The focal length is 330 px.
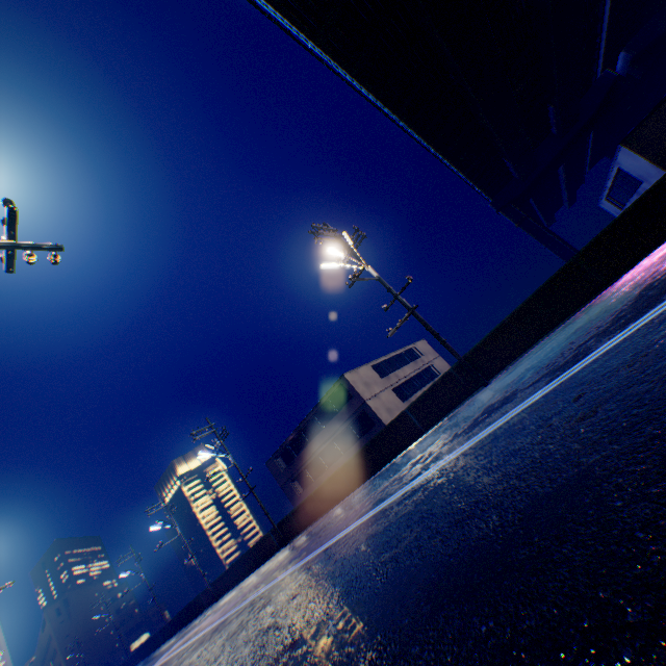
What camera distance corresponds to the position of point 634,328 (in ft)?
13.7

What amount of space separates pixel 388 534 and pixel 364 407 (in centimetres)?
2425

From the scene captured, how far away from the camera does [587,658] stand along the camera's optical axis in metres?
1.14

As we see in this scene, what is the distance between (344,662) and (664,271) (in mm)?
7528

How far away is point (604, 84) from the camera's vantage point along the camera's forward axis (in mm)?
34906

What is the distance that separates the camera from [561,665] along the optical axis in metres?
1.18

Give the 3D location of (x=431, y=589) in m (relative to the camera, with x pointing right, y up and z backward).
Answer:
(0.69, -1.81, -2.35)

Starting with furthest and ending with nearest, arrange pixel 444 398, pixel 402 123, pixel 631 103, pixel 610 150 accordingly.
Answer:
pixel 610 150
pixel 631 103
pixel 402 123
pixel 444 398

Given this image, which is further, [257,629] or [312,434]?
[312,434]

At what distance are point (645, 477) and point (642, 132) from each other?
75.7ft

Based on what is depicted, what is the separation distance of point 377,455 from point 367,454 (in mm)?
526

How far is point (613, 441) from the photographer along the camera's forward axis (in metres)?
2.22

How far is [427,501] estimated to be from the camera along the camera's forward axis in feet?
14.8

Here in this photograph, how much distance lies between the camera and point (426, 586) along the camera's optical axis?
245 cm

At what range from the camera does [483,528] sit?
2561 mm

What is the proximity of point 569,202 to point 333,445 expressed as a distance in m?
77.2

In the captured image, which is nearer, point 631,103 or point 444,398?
point 444,398

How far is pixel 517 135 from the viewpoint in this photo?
29.0 m

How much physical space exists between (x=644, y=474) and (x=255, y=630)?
21.6ft

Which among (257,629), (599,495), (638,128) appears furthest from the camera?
(638,128)

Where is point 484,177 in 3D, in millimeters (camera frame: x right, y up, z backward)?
(15900, 16337, -34969)

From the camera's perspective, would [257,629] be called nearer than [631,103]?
Yes

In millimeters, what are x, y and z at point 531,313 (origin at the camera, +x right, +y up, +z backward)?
(6827, 663, -11469)
